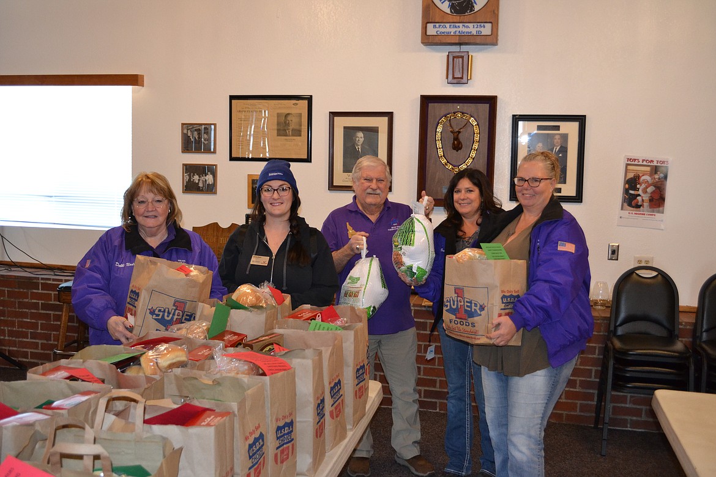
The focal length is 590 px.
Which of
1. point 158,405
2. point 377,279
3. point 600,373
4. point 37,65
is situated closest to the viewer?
point 158,405

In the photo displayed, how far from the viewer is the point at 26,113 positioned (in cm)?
439

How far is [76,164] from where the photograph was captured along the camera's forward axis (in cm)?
436

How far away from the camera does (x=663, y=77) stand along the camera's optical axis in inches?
141

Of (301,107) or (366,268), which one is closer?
(366,268)

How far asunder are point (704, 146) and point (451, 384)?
7.22ft

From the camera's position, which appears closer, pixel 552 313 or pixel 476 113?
pixel 552 313

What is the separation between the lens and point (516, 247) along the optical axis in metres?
2.13

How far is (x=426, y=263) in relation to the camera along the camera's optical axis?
7.66 feet

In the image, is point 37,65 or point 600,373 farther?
point 37,65

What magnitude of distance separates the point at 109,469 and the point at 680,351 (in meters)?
3.10

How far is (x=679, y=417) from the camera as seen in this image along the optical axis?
4.77 feet

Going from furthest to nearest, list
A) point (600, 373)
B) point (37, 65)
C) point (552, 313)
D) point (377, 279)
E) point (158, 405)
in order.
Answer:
1. point (37, 65)
2. point (600, 373)
3. point (377, 279)
4. point (552, 313)
5. point (158, 405)

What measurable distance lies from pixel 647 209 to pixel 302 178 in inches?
86.8

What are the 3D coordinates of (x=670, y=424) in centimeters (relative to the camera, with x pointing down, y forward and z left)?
(45, 142, -75)

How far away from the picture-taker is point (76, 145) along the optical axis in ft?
14.2

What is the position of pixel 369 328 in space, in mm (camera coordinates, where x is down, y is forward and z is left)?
(414, 2734, -55)

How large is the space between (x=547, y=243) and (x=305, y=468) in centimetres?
115

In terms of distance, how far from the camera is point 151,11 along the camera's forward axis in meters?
4.07

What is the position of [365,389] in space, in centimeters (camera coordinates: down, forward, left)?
(43, 169, -2)

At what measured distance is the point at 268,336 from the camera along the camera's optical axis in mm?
1531

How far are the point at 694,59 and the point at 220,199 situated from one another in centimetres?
314

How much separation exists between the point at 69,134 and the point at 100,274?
2573 millimetres
